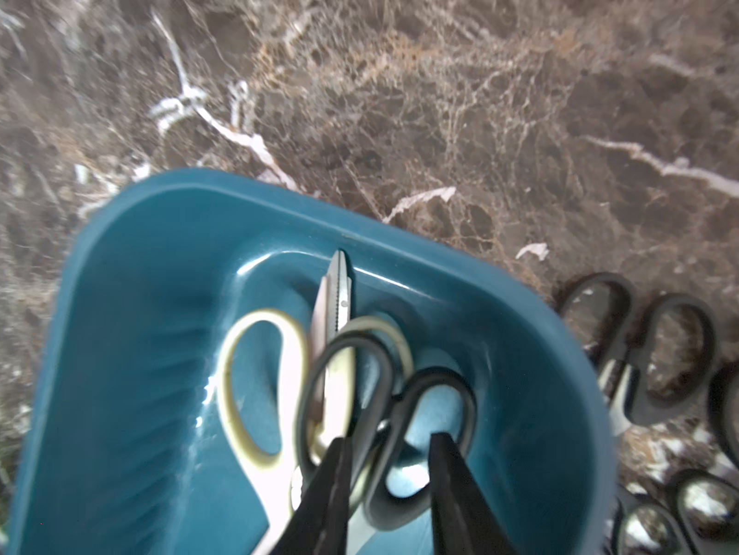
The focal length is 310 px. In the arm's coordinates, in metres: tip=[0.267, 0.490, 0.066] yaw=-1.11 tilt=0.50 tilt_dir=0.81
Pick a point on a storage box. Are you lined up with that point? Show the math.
Storage box: pixel (136, 336)
Going straight down, the gripper lands at: (397, 419)
Error right in the picture ≈ -0.100 m
Error up in the picture ≈ 0.028 m
Picture right, in the arm's axes = (cos(yaw), sin(yaw)) = (cos(-1.11), sin(-1.11)) = (0.445, -0.896)
Picture up, in the arm's axes = (-sin(yaw), cos(yaw)) = (0.896, 0.445)
Move = error right × picture right + error up × picture up = -0.100 × (0.445, -0.896) + 0.028 × (0.896, 0.445) = (-0.019, 0.102) m
Goal = tip + move = (0.267, 0.490) + (-0.019, 0.102) = (0.248, 0.592) m
Distance to move = √((-0.019)² + 0.102²) = 0.104 m
Lined up (within 0.02 m)? 0.104 ≥ 0.02, so no
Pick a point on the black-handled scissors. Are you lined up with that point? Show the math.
Black-handled scissors: pixel (388, 403)
Going straight down, the gripper lands at: (397, 419)
Error right in the picture ≈ -0.004 m
Error up in the picture ≈ 0.006 m
Picture right, in the arm's axes = (cos(yaw), sin(yaw)) = (cos(-1.11), sin(-1.11)) = (0.445, -0.896)
Picture up, in the arm's axes = (-sin(yaw), cos(yaw)) = (0.896, 0.445)
Move = error right × picture right + error up × picture up = -0.004 × (0.445, -0.896) + 0.006 × (0.896, 0.445) = (0.004, 0.006) m
Goal = tip + move = (0.267, 0.490) + (0.004, 0.006) = (0.271, 0.496) m
Distance to move = √(0.004² + 0.006²) = 0.007 m
Lined up (within 0.02 m)? 0.007 < 0.02, so yes
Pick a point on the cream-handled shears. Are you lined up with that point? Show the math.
Cream-handled shears: pixel (292, 374)
Going straight down, the gripper lands at: (397, 419)
Error right in the picture ≈ -0.047 m
Error up in the picture ≈ 0.012 m
Picture right, in the arm's axes = (cos(yaw), sin(yaw)) = (cos(-1.11), sin(-1.11)) = (0.445, -0.896)
Picture up, in the arm's axes = (-sin(yaw), cos(yaw)) = (0.896, 0.445)
Move = error right × picture right + error up × picture up = -0.047 × (0.445, -0.896) + 0.012 × (0.896, 0.445) = (-0.010, 0.047) m
Goal = tip + move = (0.267, 0.490) + (-0.010, 0.047) = (0.257, 0.537) m
Distance to move = √((-0.010)² + 0.047²) = 0.048 m
Lined up (within 0.02 m)? 0.048 ≥ 0.02, so no
